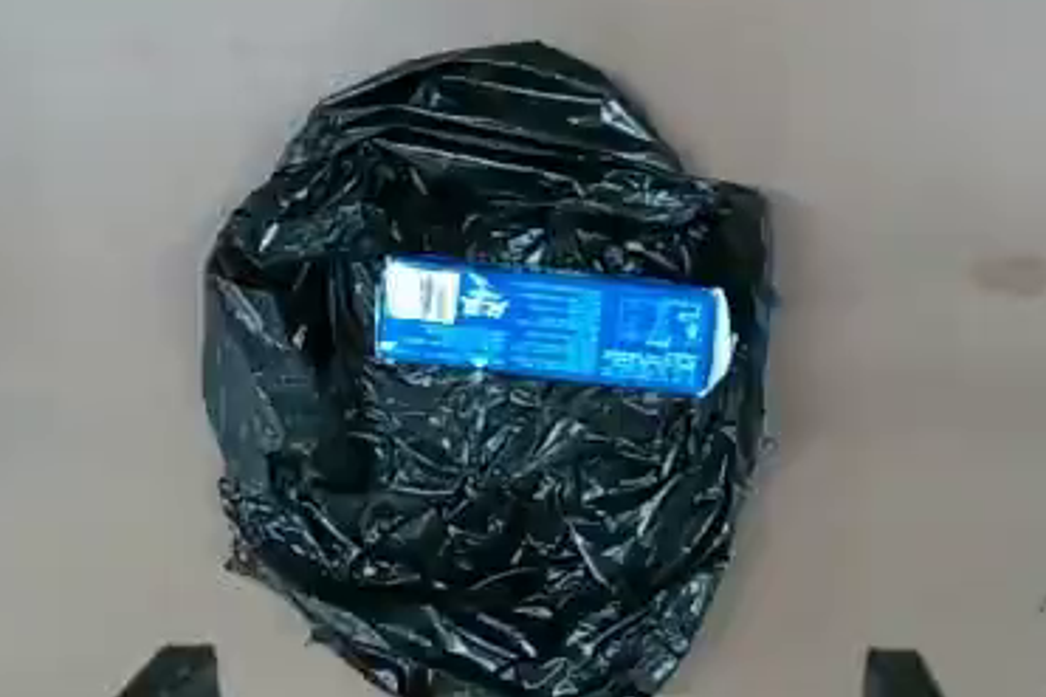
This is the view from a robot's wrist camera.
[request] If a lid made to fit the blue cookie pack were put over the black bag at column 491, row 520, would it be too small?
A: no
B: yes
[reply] B
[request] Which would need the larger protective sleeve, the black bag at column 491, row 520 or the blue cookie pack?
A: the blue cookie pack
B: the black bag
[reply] B
